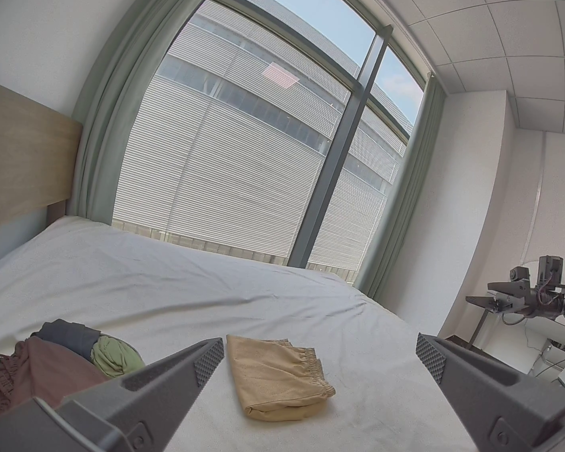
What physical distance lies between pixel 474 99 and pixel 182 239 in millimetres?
3308

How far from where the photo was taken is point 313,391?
1.279ft

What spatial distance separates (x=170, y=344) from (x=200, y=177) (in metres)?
1.07

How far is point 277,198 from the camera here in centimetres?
157.6

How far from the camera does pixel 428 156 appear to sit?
1920 mm

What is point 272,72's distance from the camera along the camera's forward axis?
132.3 cm

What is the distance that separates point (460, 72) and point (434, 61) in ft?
1.07

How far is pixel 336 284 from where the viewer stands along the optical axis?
148.9cm

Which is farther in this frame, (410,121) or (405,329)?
(410,121)

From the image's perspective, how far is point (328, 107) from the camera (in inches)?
62.38

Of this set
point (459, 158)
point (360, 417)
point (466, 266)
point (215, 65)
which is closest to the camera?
point (360, 417)

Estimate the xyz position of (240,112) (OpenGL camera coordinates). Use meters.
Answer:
(-0.301, 0.761, -1.313)

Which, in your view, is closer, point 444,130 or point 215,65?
point 215,65

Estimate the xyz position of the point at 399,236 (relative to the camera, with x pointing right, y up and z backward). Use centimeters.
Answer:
(121.1, -10.0, -192.7)

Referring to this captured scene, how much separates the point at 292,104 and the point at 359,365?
165.6 cm

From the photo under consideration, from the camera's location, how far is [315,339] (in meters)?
0.69

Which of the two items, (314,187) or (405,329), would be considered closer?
(405,329)

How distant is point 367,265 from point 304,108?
1513 mm

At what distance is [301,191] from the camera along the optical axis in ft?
5.45

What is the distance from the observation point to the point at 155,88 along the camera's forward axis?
1.05 m

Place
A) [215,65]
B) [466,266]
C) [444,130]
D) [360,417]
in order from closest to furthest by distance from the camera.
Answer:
[360,417] < [215,65] < [466,266] < [444,130]

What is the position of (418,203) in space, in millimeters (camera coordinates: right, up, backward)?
(1479, 268, -1954)

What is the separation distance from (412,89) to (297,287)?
2601mm
